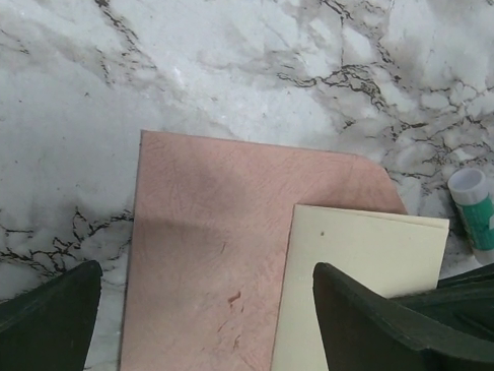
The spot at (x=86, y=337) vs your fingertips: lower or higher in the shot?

Lower

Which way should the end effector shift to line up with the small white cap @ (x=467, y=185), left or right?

Right

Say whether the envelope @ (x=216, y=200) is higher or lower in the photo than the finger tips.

Higher

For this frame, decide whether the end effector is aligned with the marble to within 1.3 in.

Nope

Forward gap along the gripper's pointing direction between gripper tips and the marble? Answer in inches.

1.3 in

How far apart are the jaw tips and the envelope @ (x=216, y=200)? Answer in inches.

1.3 in

